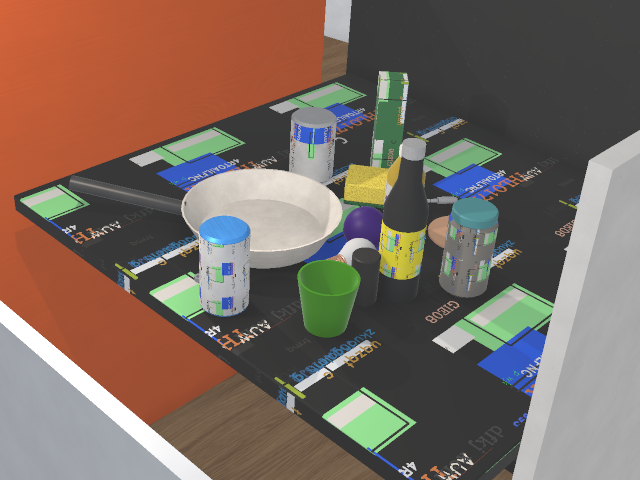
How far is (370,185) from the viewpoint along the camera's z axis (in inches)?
58.30

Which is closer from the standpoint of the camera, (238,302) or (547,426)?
(547,426)

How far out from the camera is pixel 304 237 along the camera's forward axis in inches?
55.27

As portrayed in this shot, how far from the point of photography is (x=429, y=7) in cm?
175.5

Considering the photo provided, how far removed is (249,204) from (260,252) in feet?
0.65

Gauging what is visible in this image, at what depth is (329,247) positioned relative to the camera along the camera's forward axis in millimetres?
1392

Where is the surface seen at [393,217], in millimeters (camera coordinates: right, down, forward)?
(96, -29, 1217)

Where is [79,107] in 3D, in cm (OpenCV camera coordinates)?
(-41.5, -22.8, 160.7)

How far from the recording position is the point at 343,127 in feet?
5.70

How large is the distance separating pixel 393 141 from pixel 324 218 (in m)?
0.19

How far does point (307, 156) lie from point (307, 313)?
0.39 metres

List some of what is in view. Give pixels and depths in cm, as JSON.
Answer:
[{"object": "bottle", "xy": [404, 228], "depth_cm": 121.9}, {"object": "can", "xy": [312, 143], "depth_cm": 150.4}]

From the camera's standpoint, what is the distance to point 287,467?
2.04 metres

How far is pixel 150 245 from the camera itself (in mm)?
1369

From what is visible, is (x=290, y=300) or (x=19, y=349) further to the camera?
(x=290, y=300)

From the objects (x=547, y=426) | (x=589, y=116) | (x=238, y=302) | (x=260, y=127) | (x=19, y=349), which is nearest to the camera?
(x=547, y=426)

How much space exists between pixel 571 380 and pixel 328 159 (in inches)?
30.63

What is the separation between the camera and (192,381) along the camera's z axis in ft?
7.12
